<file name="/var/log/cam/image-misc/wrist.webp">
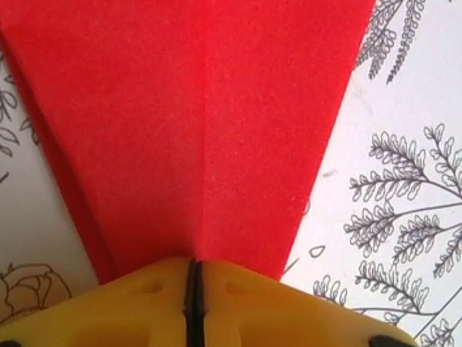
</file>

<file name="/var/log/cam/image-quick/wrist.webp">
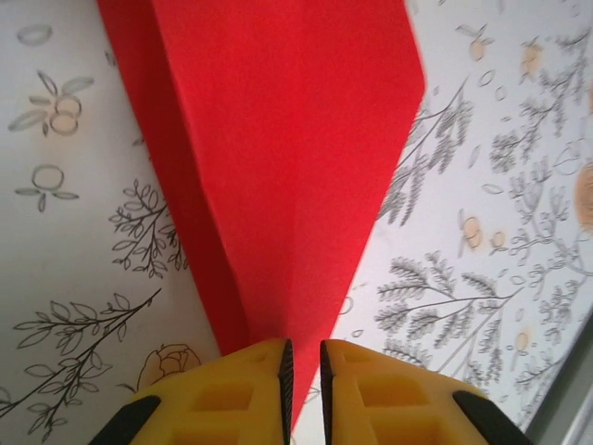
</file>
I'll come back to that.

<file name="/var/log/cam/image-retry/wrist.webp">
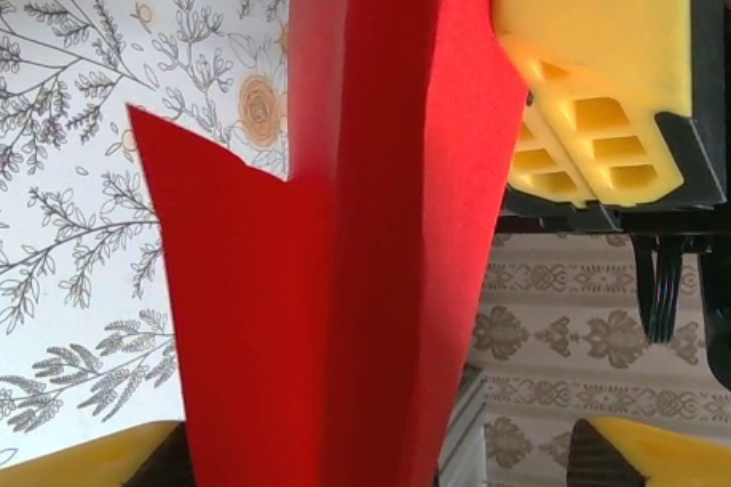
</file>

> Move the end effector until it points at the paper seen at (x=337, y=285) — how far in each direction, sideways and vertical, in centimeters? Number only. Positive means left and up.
[0.6, 2.8]
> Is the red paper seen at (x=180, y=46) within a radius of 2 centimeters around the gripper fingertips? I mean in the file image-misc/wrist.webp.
No
